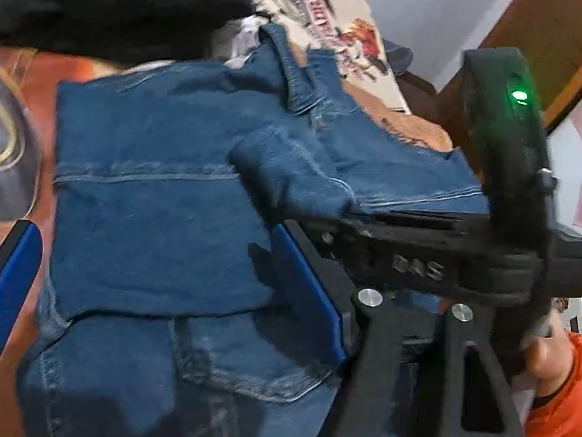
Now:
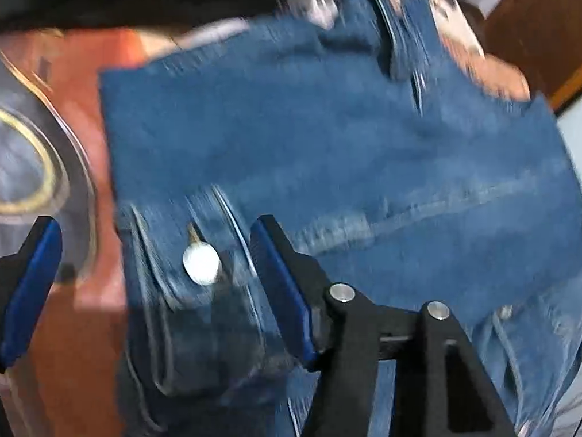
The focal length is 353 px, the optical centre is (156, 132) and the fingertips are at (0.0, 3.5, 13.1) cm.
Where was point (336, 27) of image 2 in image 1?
[242, 69]
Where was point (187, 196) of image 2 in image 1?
[107, 170]
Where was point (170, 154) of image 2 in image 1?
[101, 144]
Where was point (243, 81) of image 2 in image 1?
[162, 100]
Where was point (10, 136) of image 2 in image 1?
out of view
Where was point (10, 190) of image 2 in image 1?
out of view
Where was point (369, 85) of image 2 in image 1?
[263, 113]
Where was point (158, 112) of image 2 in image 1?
[97, 114]
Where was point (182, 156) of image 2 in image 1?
[109, 146]
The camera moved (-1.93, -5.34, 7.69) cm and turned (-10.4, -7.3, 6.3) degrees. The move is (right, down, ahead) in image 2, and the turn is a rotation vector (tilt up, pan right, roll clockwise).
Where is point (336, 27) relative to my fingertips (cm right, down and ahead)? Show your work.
Same point in image 1: (242, 69)
Lens distortion: too large to triangulate
Estimated depth ~ 22.9 cm
Right of the camera ~ 13.4 cm
Down from the camera ~ -7.8 cm
From the fingertips = (right, down, depth) - fingertips = (13.4, -7.8, 22.9) - (0.0, 3.5, 13.1) = (13.4, -11.3, 9.8) cm
If I closed now, would that point be between the fingertips? no
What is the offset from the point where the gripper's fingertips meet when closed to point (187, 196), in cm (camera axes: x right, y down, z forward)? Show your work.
Same point in image 1: (107, 170)
Lens distortion: small
Without the rotation = (107, 170) rotated by (10.4, 7.3, -6.3) degrees = (153, 108)
Parallax in y = 108 - 196 = -88 px
Pixels from centre = 108 - 132 = -24 px
Depth = (focal length * move down - pixels from centre * move ahead) / parallax = (353 * (-5.34) - (-24) * 7.69) / (-88) = (-1885.02 - (-184.56)) / (-88) = -1700.46 / (-88) = 19.3 cm
Right of the camera = (x - centre x) * depth / focal length = (187 - 156) * 19.3 / 353 = 1.7 cm
Down from the camera = (y - centre y) * depth / focal length = (196 - 132) * 19.3 / 353 = 3.5 cm
From the fingertips = (right, down, depth) - fingertips = (1.7, 3.5, 19.3) - (0.0, 3.5, 13.1) = (1.7, 0.0, 6.2) cm
If I closed now, would that point be between the fingertips? no
